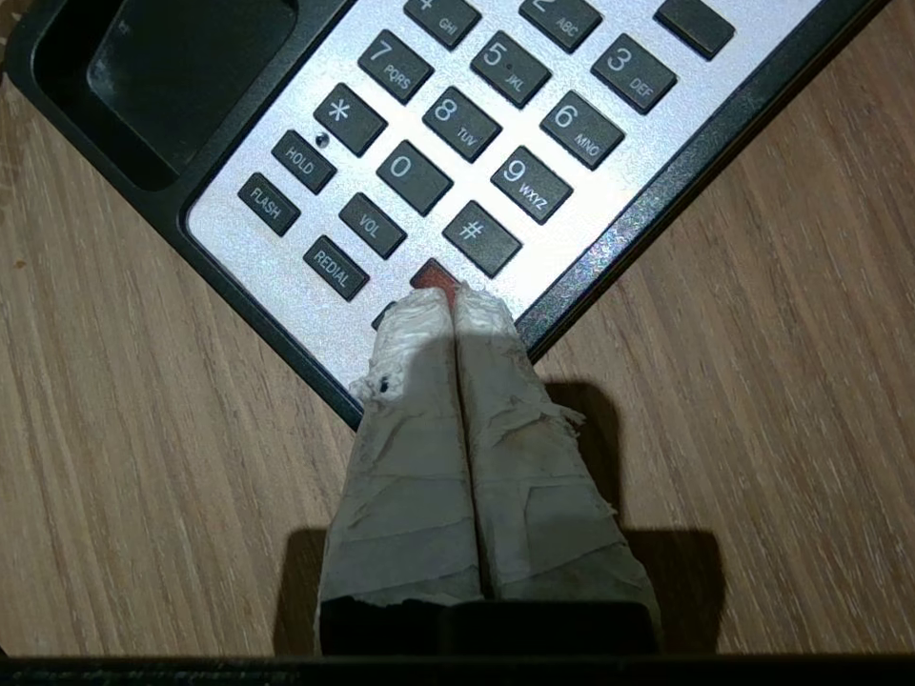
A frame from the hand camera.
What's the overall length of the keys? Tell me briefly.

Probably 1.5 centimetres.

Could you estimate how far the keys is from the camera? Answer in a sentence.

The depth is 13.2 centimetres.

